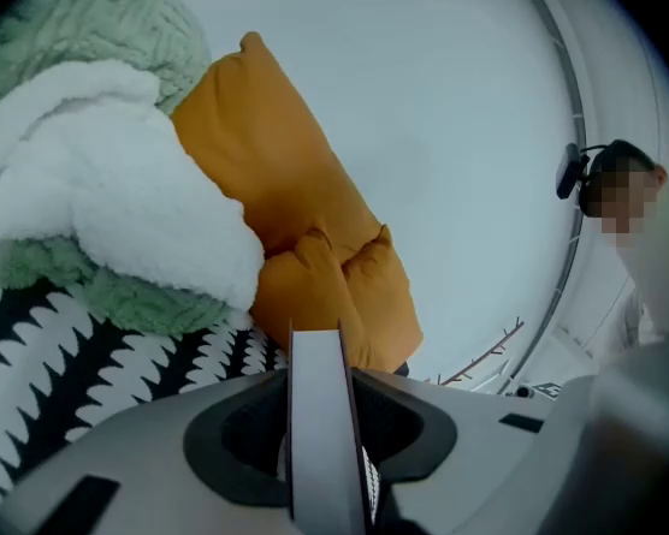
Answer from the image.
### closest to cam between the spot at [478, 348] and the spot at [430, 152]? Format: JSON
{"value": "spot at [430, 152]"}

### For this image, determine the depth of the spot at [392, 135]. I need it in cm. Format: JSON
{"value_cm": 52.9}

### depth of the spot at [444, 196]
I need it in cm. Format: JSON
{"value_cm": 64.7}

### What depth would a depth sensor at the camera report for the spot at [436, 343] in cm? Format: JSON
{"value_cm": 108.1}

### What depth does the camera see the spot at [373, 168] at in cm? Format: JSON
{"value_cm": 56.6}

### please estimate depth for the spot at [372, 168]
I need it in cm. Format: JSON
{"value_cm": 56.5}

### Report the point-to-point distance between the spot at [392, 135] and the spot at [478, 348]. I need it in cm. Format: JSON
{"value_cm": 178.7}

